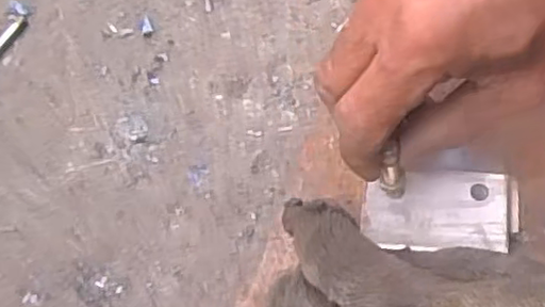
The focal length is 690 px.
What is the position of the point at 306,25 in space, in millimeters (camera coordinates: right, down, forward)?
(20, -73, 390)

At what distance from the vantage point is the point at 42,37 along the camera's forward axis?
39.9 centimetres

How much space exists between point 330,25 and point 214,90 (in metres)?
0.075

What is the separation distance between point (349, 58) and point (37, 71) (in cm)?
20.7

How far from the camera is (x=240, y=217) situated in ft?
1.175

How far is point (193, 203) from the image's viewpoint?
1.189 feet

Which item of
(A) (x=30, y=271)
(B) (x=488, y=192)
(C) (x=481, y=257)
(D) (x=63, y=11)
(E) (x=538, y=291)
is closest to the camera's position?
(E) (x=538, y=291)

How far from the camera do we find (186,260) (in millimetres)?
355

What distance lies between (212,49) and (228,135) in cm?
5.2

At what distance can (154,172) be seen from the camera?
14.55 inches

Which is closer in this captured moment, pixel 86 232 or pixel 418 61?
pixel 418 61

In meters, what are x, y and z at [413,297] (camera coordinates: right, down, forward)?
(0.047, 0.048, 0.226)

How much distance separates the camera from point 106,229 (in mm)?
362

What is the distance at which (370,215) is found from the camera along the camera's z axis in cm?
31.5

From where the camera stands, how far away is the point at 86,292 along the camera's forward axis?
353 mm

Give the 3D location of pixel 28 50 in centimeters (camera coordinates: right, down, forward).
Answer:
(-13.3, -5.7, 39.7)

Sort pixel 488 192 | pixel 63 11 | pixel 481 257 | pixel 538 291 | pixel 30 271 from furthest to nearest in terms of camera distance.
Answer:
pixel 63 11
pixel 30 271
pixel 488 192
pixel 481 257
pixel 538 291

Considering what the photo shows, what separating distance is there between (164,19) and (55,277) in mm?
149

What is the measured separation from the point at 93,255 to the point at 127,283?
0.023m

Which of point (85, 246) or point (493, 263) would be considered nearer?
point (493, 263)

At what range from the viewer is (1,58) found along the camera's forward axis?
39.6 cm

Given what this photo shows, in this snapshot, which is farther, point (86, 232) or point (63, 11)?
point (63, 11)
